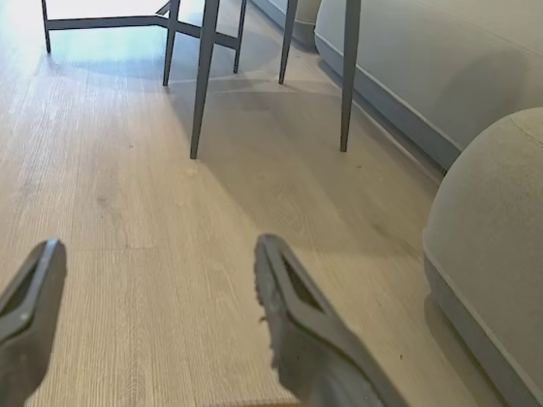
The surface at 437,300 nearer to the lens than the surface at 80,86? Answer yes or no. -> Yes.
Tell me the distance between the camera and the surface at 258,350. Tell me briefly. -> Maybe 70.7 cm.
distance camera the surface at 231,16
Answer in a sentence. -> The surface at 231,16 sits about 202.2 cm away.
